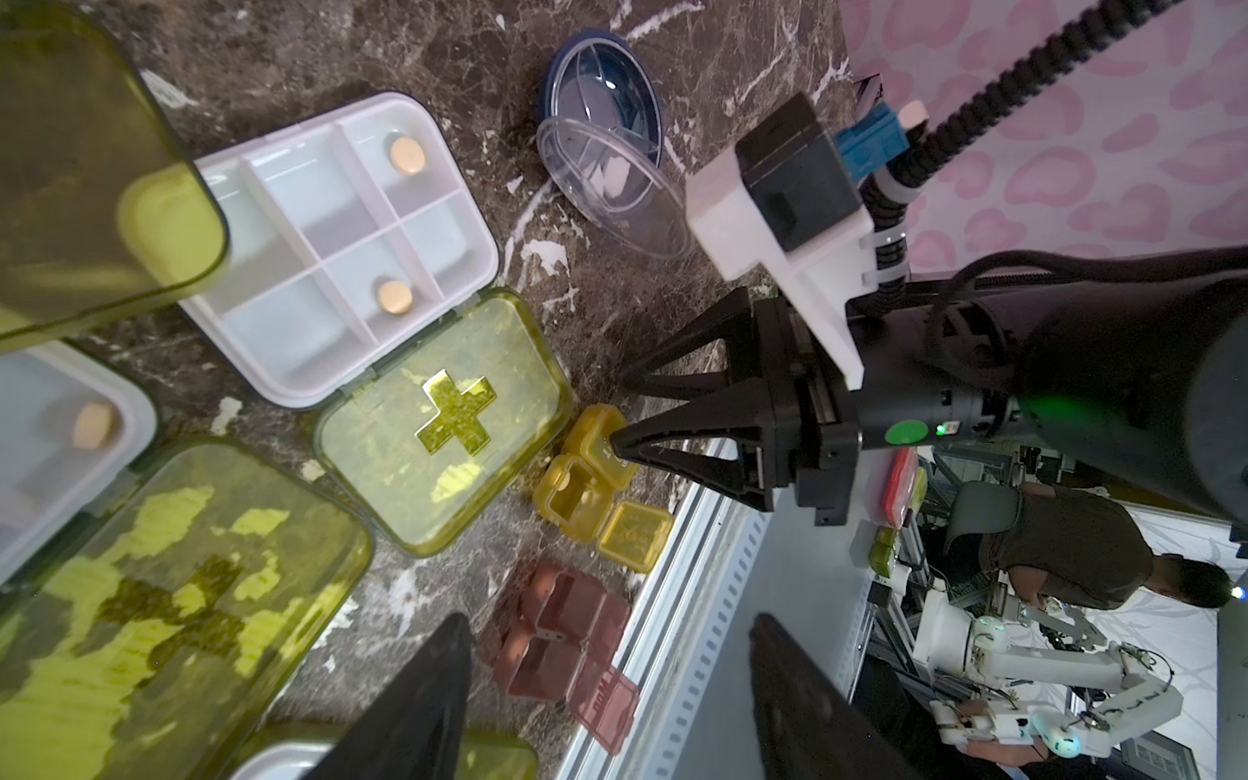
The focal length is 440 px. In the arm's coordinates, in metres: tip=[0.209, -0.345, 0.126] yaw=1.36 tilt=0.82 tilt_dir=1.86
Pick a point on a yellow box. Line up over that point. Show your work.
Yellow box: pixel (583, 475)
Spot straight below the gripper: (414, 497)
Gap right in the image ≈ 0.077 m
Gap up in the image ≈ -0.004 m
Image right, in the arm's axes = (cos(yaw), sin(yaw)) = (cos(1.36), sin(1.36)) = (0.209, 0.978)
Image up, in the arm's axes = (-sin(yaw), cos(yaw)) = (-0.978, 0.209)
Move = gap right × image right + gap up × image up = 0.077 × (0.209, 0.978) + (-0.004) × (-0.978, 0.209) = (0.020, 0.074) m
Goal = tip + move = (0.209, -0.345) + (0.020, 0.074) = (0.229, -0.271) m
Length of the move = √(0.020² + 0.074²) = 0.077 m
Already lined up (within 0.02 m)? 0.077 ≥ 0.02, so no
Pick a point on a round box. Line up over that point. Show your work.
Round box: pixel (601, 101)
Spot straight below the gripper: (414, 497)
Gap right in the image ≈ 0.098 m
Gap up in the image ≈ 0.172 m
Image right, in the arm's axes = (cos(yaw), sin(yaw)) = (cos(1.36), sin(1.36)) = (0.209, 0.978)
Image up, in the arm's axes = (-sin(yaw), cos(yaw)) = (-0.978, 0.209)
Move = gap right × image right + gap up × image up = 0.098 × (0.209, 0.978) + 0.172 × (-0.978, 0.209) = (-0.148, 0.132) m
Goal = tip + move = (0.209, -0.345) + (-0.148, 0.132) = (0.061, -0.213) m
Length of the move = √((-0.148)² + 0.132²) = 0.198 m
Already lined up (within 0.02 m)? 0.198 ≥ 0.02, so no
